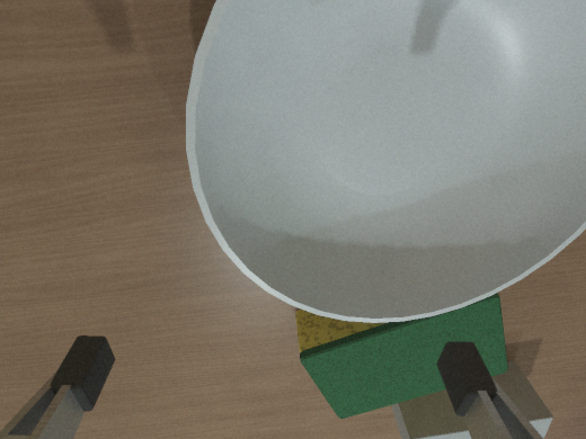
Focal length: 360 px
Input: Which is nearer to the fingertips of the gripper, the sponge at 393,354 or the block at 449,431? Answer in a sentence.
Output: Out of the sponge at 393,354 and the block at 449,431, the TCP is closer to the sponge.
Input: Say how far the tool tip is from the bowl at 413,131. Answer in a sentence.
Output: Distance from the claw tips to the bowl is estimated at 11.6 centimetres.
Input: How much farther forward along the approach axis is the point at 258,272 than the fingertips? Answer in a sentence.
Output: Counting only the direction the gripper points, the point at 258,272 is ahead of the jaw tips by 5.2 centimetres.
Input: Which direction, left or right, aligns the end effector with the point at 449,191? Answer in a sentence.
Output: The point at 449,191 is positioned to the gripper's right.
